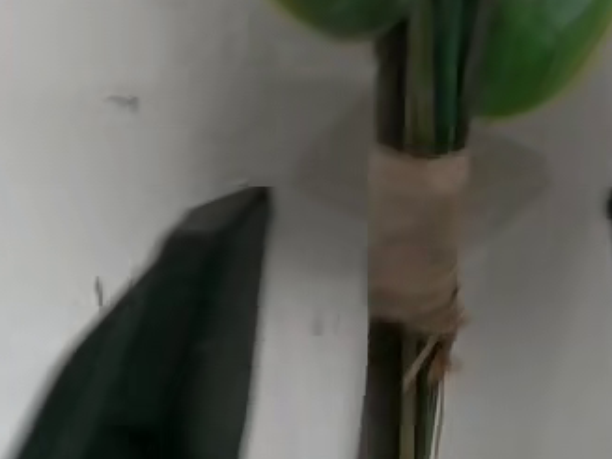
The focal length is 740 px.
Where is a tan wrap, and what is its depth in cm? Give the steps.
Pixel: (418, 239)
Edges: (368, 239), (460, 244)
Apparent size = sqrt((460 - 368)^2 + (244 - 239)^2) = 92 px
True size ≈ 1.2 cm
Distance = focal length * true size / apparent size = 740 * 1.2 / 92 = 9.7 cm
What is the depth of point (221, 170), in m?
0.107
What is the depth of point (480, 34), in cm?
8.8
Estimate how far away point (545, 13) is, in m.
0.088
